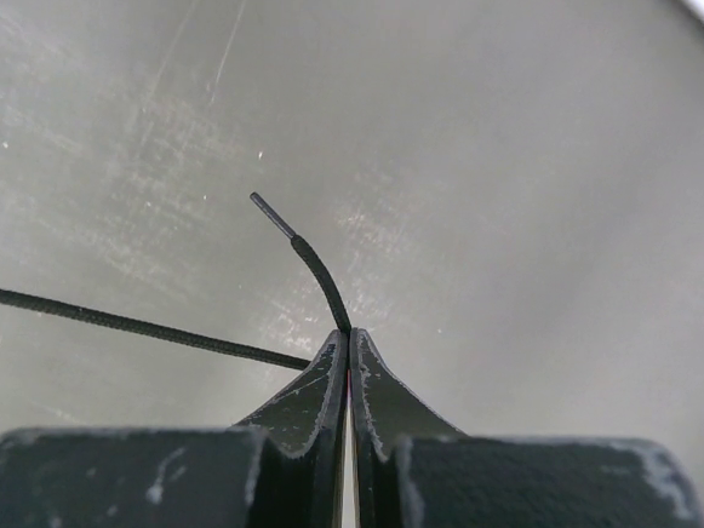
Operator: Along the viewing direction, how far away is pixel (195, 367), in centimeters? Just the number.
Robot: 22.9
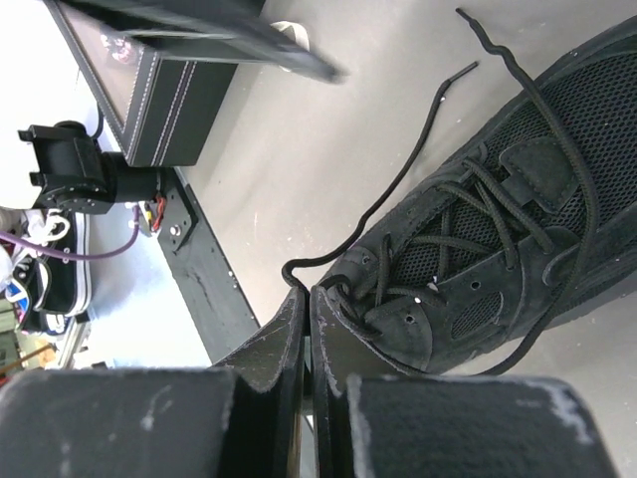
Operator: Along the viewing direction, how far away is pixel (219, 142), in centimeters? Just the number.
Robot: 41.6
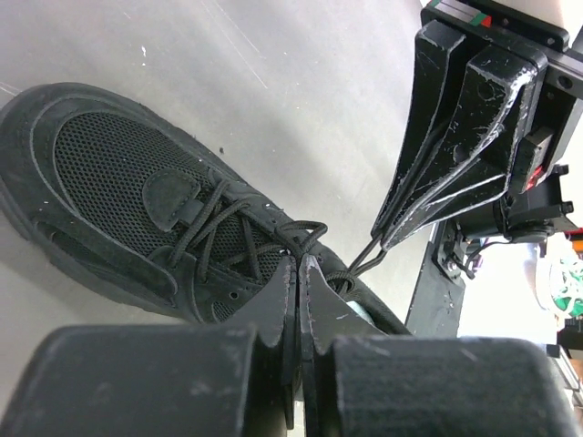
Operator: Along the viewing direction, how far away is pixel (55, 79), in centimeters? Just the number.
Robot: 20.0
